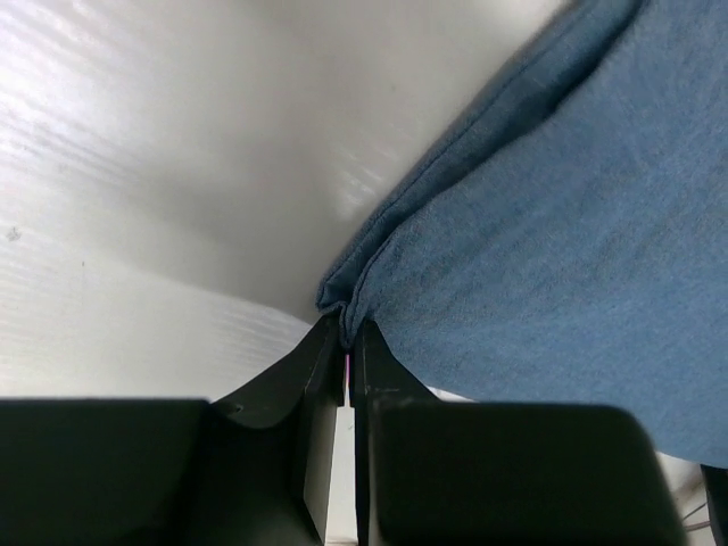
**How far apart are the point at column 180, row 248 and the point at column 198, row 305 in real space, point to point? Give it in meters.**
Straight line: 0.021 m.

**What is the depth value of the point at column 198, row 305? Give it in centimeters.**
Somewhere near 13.2 cm.

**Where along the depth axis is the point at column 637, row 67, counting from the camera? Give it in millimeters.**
I'd say 110 mm.

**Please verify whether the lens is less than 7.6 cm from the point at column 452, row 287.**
no

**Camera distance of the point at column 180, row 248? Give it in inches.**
Depth: 4.6 in.

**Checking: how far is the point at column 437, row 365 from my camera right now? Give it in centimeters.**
Around 18.0 cm.

